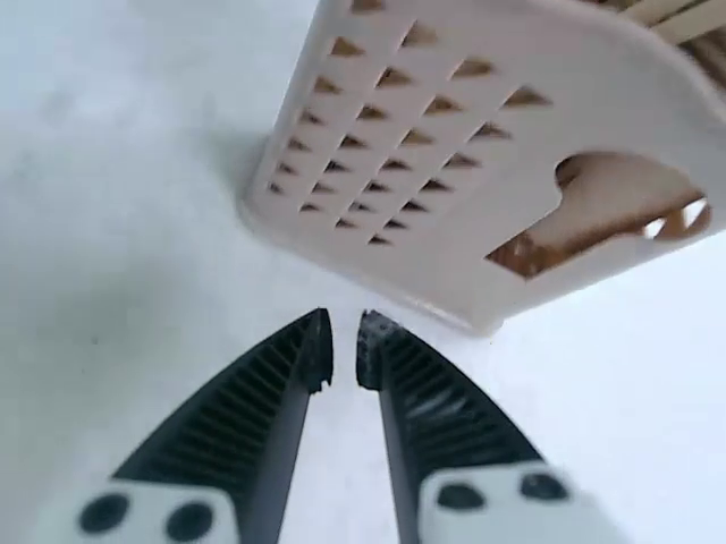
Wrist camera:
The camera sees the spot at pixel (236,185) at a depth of 25.9 cm.
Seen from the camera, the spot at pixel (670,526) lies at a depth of 26.8 cm.
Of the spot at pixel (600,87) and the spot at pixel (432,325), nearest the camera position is the spot at pixel (600,87).
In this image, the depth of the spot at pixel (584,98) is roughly 15.1 cm.
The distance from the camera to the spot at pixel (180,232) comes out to 23.4 cm.
